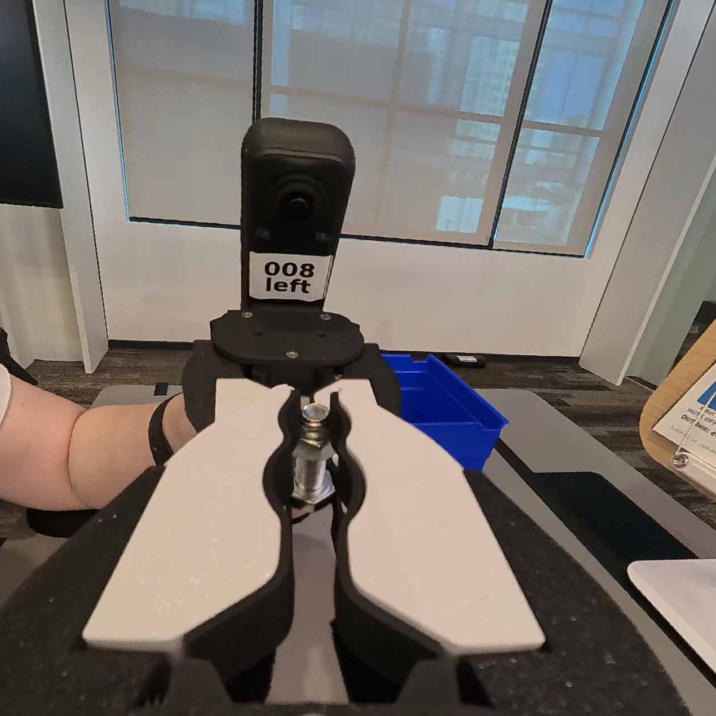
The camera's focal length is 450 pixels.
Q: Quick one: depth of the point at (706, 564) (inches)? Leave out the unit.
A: 18.6
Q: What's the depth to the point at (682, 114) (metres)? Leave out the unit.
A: 3.106
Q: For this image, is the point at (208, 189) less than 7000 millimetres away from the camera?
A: yes
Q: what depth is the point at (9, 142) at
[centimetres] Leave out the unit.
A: 130.0
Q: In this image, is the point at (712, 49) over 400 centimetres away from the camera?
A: no
